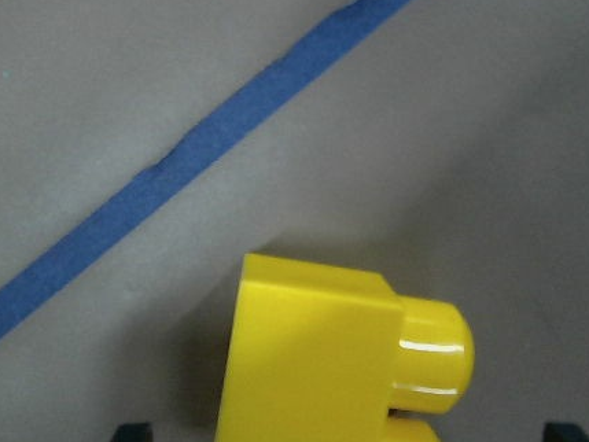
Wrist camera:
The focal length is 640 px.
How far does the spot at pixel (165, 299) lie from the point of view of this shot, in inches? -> About 7 in.
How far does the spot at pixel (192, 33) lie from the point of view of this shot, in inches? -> About 7 in.
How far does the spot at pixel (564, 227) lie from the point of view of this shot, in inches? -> About 7 in.
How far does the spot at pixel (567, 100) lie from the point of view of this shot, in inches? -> About 7 in.
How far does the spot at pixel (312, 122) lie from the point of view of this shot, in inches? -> About 7 in.
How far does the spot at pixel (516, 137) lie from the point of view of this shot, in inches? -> About 7 in.
